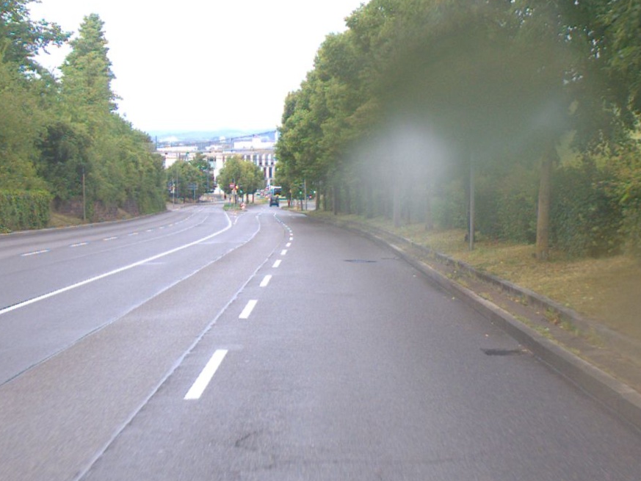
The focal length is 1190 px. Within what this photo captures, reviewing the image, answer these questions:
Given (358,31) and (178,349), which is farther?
(358,31)

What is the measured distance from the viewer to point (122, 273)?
2309cm

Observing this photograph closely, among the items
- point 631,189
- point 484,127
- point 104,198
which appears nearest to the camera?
point 631,189

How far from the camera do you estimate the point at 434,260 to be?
25.8m

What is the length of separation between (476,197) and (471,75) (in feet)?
36.9

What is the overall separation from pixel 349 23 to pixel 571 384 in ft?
128

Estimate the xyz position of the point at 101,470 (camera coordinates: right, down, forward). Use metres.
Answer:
(-1.22, 1.22, 6.70)

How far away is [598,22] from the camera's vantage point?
19939mm

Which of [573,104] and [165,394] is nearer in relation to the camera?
[165,394]

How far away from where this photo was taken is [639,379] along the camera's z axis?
366 inches

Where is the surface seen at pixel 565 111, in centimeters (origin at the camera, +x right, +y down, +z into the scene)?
(454, -227, 2179)

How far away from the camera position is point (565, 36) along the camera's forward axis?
68.0ft

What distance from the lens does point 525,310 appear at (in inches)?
569

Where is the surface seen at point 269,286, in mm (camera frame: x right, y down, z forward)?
(-857, 748, 20208)

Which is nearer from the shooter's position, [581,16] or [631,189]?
[631,189]

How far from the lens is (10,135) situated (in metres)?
46.5

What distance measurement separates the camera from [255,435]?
25.3 ft

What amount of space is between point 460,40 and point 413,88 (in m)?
9.74

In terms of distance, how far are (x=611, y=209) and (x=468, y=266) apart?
366cm

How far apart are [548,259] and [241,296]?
5414mm

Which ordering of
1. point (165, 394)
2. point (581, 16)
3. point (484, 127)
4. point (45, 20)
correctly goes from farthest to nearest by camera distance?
point (45, 20) → point (484, 127) → point (581, 16) → point (165, 394)

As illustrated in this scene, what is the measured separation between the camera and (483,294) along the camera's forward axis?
17232 mm

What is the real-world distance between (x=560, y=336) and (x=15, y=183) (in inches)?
1416
